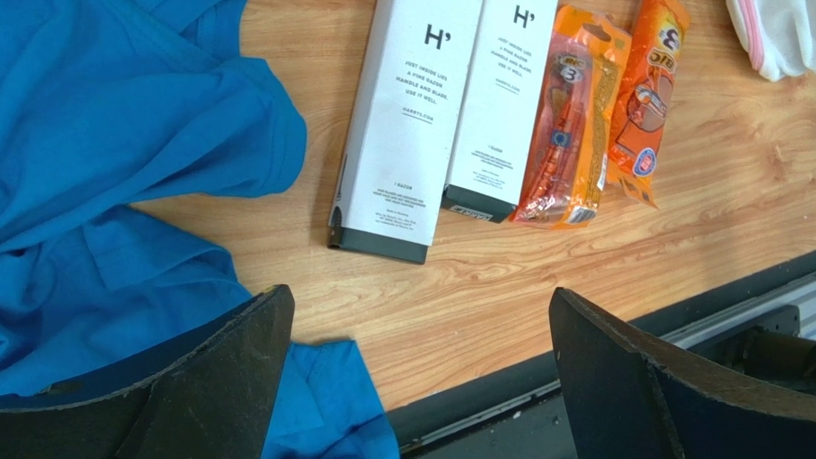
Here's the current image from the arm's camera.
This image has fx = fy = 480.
Q1. Is a left pan the correct fix for the blue cloth at [110, 110] being off-centre?
A1. yes

Q2. If only the right half of the picture were blacked out, would the blue cloth at [110, 110] be mostly blacked out too?
A2. no

